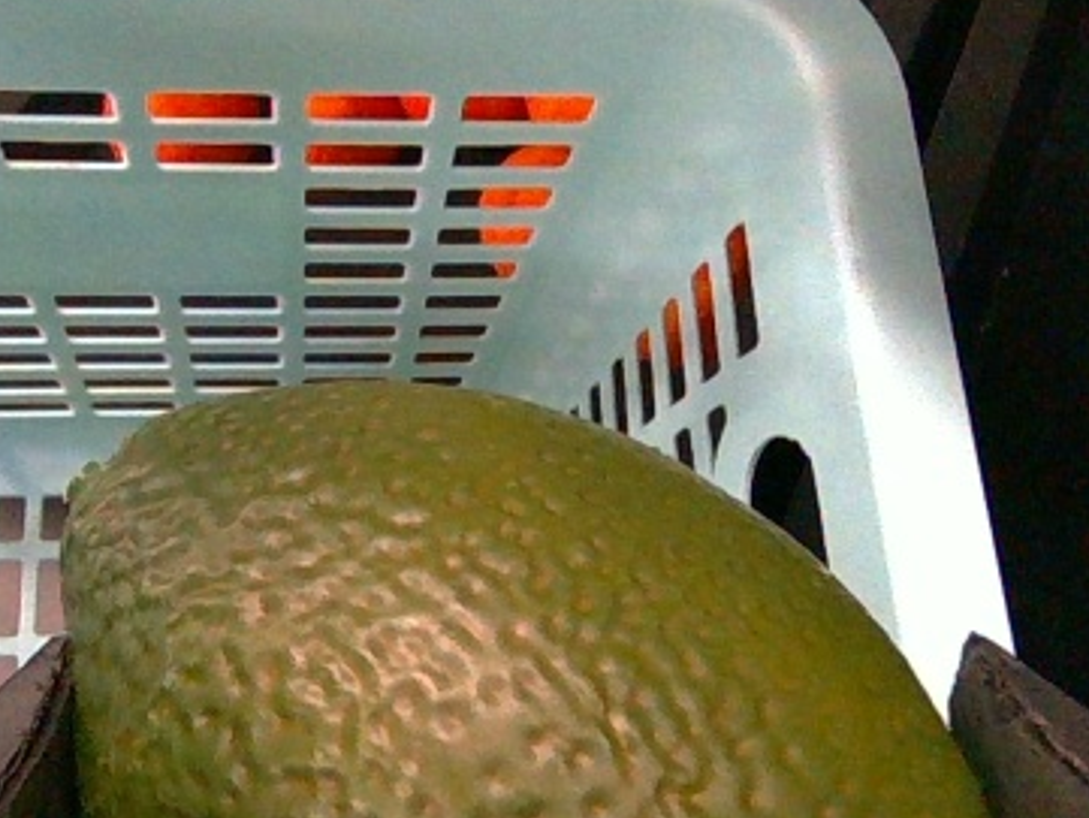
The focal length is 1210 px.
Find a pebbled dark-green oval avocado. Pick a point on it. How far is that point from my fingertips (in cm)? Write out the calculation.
Where the fingertips would meet: pixel (496, 674), depth ≈ 10.0 cm
Pebbled dark-green oval avocado: pixel (523, 756), depth ≈ 7.0 cm
Ahead = object depth - fingertip depth = 7.0 - 10.0 = -3.0 cm
Right of the fingertips ≈ -0.1 cm
Down from the fingertips ≈ -0.2 cm
Distance = √(ahead² + right² + down²) = √((-3.0)² + (-0.1)² + (-0.2)²) = 3.0 cm
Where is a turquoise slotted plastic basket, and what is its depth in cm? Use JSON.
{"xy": [345, 1], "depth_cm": 18.7}
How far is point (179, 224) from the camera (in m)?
0.242
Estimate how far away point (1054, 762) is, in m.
0.081
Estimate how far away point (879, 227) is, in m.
0.179
